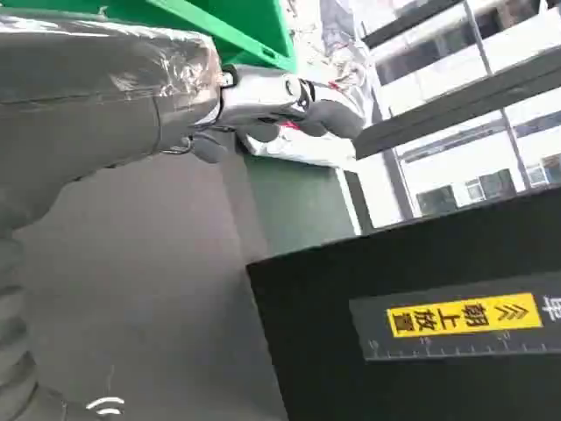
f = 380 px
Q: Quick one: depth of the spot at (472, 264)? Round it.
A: Around 10 inches.
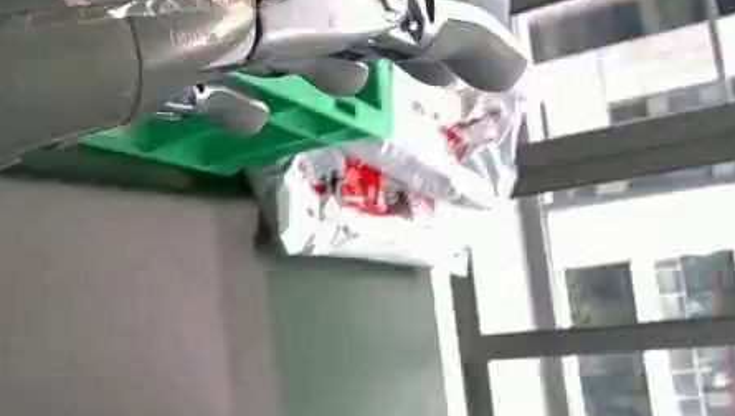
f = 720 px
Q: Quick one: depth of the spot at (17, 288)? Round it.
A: Around 10 inches.
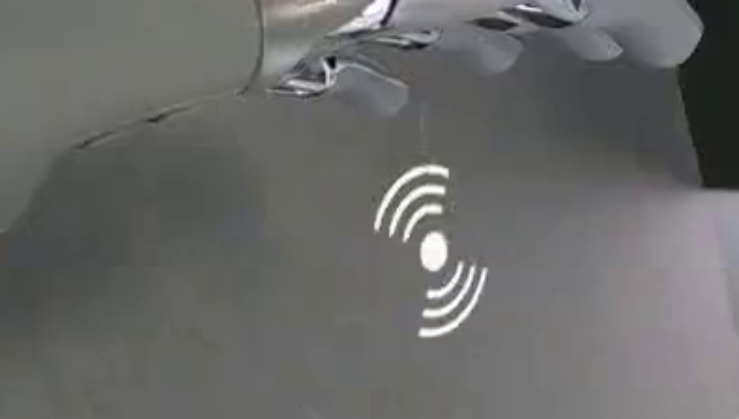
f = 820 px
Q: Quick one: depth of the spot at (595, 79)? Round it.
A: Around 12 inches.
